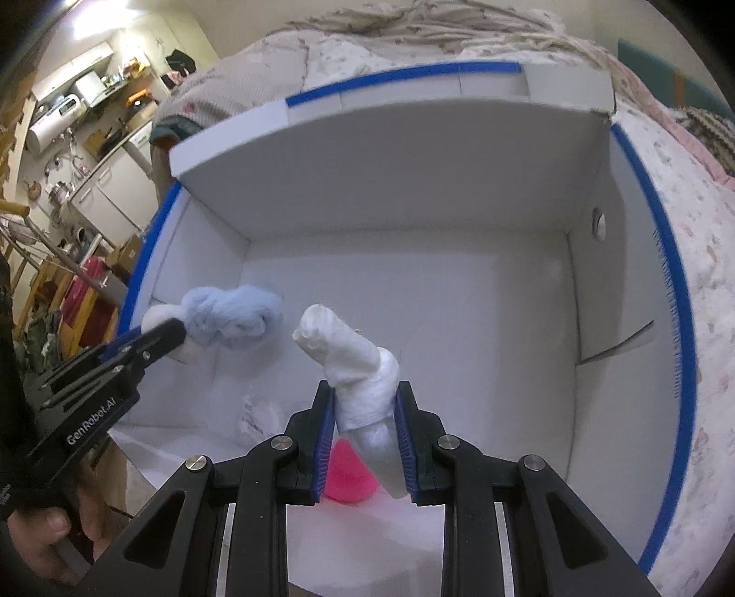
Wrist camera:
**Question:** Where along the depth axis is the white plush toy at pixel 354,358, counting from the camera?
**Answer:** Estimated at 103 millimetres.

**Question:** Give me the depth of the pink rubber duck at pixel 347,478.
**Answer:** Around 157 millimetres.

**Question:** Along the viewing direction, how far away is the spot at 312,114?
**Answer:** Depth: 327 millimetres.

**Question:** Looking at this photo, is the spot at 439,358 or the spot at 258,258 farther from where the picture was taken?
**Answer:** The spot at 258,258, it's more distant.

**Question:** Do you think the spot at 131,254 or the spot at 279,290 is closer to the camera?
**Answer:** It's the spot at 279,290.

